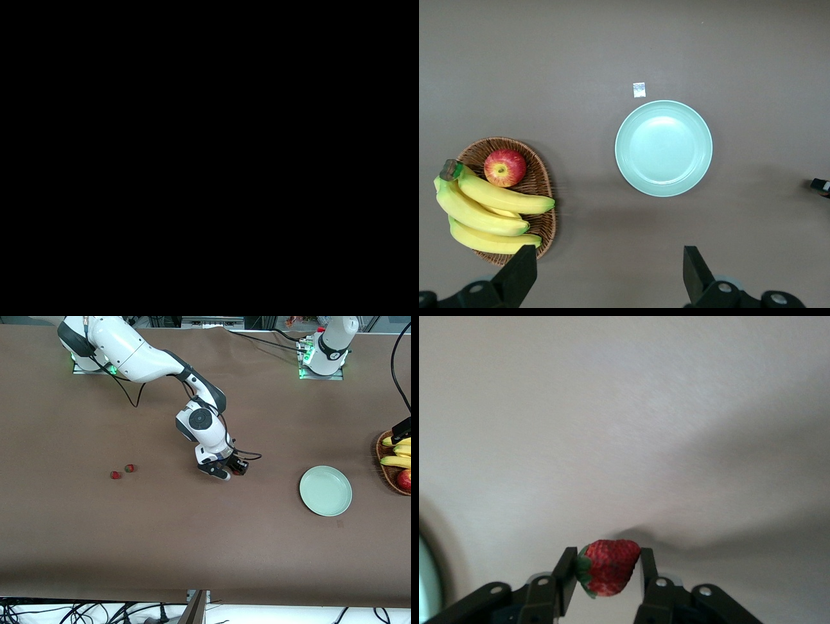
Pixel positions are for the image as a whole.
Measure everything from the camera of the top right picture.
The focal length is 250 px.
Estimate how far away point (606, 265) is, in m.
0.559
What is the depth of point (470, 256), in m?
0.560
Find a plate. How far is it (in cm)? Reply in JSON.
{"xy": [663, 148], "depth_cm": 52.1}
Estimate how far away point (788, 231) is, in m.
0.545
